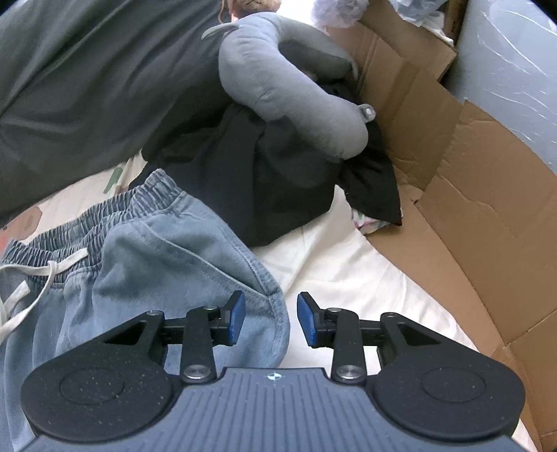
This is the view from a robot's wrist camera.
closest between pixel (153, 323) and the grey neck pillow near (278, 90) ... Pixel (153, 323)
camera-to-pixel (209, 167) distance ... 11.1 inches
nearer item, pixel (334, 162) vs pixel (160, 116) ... Pixel (334, 162)
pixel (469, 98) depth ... 10.3 inches
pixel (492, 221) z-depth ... 10.8 inches
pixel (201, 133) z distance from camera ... 12.2 inches
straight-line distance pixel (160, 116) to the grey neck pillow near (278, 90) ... 7.5 inches
